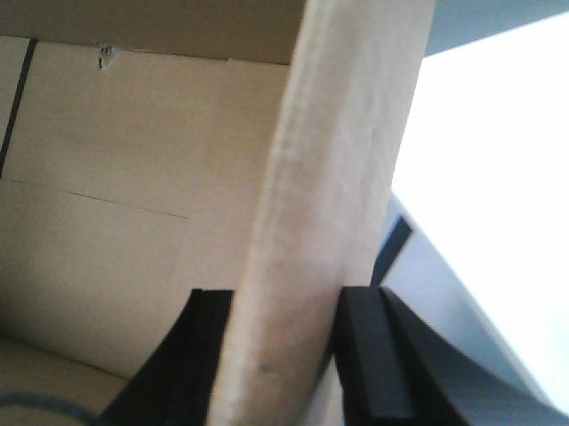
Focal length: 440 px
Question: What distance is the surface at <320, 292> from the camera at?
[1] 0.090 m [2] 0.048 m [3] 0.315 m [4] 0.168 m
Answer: 1

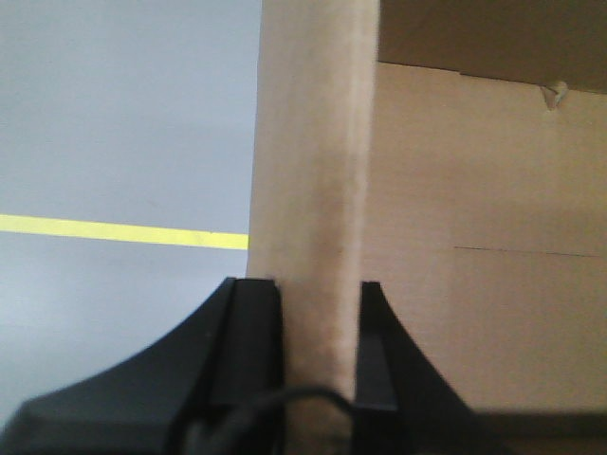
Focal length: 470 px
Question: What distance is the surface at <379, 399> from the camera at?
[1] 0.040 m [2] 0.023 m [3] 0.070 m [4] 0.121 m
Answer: 3

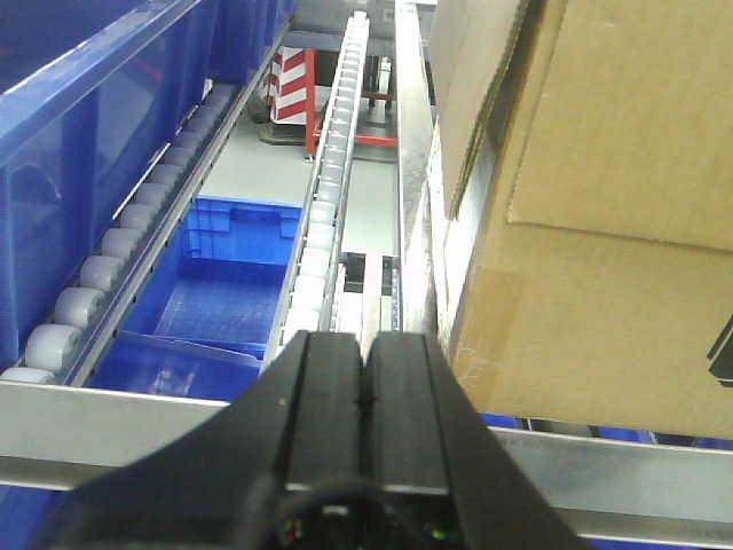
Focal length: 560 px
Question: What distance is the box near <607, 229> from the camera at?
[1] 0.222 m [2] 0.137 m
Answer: 1

